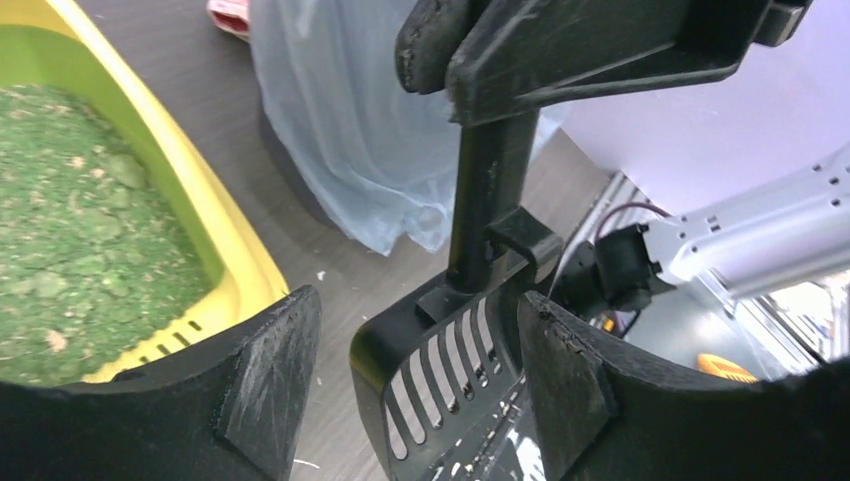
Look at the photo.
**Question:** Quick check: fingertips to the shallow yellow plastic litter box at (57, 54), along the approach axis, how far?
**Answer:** 10.5in

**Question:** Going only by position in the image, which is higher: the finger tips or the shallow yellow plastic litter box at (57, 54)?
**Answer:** The shallow yellow plastic litter box at (57, 54)

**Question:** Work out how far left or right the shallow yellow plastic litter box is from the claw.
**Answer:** Left 11.9in

